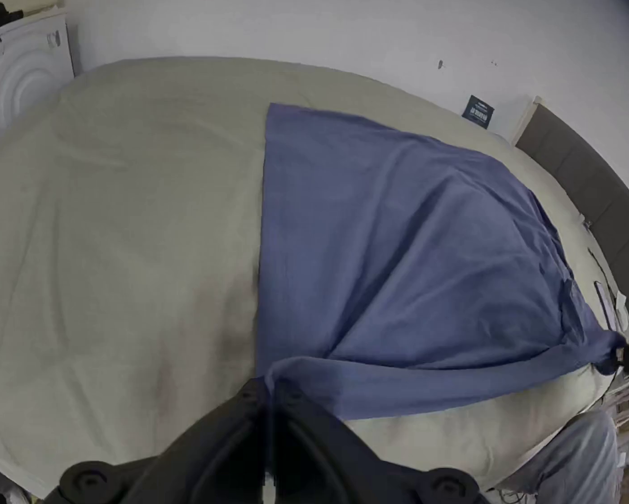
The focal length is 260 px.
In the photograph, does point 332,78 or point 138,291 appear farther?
point 332,78

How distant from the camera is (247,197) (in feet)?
0.768

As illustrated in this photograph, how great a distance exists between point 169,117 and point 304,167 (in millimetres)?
233

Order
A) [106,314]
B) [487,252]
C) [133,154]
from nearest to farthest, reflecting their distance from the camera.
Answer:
[106,314] < [133,154] < [487,252]

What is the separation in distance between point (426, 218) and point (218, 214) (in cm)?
22.2

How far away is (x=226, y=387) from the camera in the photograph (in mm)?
131

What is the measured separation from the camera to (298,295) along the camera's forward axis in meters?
0.182

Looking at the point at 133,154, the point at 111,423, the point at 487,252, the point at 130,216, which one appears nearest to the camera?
the point at 111,423

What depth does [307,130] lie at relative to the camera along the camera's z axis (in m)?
0.349

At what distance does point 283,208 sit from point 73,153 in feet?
1.026

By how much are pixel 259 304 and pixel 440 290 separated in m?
0.165

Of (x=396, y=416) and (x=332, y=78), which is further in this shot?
(x=332, y=78)

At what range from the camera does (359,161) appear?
32.8cm

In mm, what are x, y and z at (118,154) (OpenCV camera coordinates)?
(-235, -130, 239)

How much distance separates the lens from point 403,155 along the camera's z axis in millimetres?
373

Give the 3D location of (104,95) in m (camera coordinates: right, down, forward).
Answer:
(-0.444, -0.373, 0.368)

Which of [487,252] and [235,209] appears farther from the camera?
[487,252]

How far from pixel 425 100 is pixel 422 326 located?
3.583 ft

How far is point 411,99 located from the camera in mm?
803

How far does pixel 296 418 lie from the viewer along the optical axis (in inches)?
2.93

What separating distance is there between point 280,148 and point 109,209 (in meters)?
0.207

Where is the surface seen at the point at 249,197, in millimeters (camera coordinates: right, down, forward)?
(-61, -53, 235)

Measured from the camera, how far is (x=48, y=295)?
0.400ft
